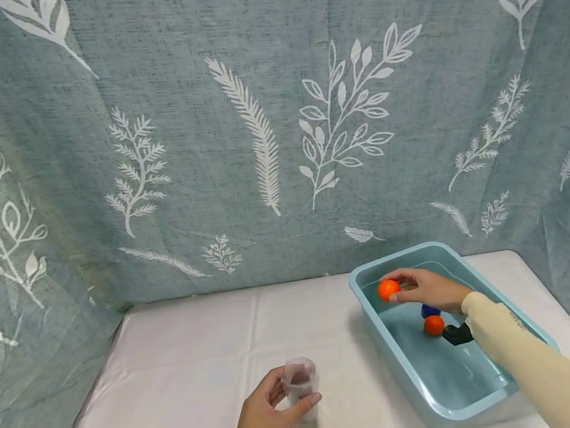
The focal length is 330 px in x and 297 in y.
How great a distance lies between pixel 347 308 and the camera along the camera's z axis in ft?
2.497

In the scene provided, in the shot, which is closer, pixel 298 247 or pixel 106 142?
pixel 106 142

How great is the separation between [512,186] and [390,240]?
310 millimetres

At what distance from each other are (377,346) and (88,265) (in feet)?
1.977

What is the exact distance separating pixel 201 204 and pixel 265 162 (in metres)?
0.147

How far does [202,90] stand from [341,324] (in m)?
0.573

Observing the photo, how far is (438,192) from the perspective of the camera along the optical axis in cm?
66.5

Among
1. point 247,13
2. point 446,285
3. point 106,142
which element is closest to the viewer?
point 247,13

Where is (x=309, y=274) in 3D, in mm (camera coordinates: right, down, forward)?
(63, 169, 845)

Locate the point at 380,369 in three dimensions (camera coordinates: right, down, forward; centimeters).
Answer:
(18.7, 34.1, 63.8)

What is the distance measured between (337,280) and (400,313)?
0.201 m

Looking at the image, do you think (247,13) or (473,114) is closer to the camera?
(247,13)

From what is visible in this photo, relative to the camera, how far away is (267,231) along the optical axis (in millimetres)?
702

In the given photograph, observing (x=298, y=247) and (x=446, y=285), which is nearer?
(x=446, y=285)

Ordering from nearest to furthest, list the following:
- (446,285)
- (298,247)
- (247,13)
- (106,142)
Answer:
1. (247,13)
2. (446,285)
3. (106,142)
4. (298,247)

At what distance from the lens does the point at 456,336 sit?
1.577 ft

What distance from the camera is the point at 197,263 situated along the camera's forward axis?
0.752m

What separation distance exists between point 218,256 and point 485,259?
68.4 centimetres

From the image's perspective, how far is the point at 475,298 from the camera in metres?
0.451

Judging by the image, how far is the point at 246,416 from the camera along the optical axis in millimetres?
474

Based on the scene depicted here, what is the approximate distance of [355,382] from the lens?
0.629 meters

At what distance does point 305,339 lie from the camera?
0.724 meters

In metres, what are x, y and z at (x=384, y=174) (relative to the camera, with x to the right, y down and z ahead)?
(0.194, -0.087, 0.629)
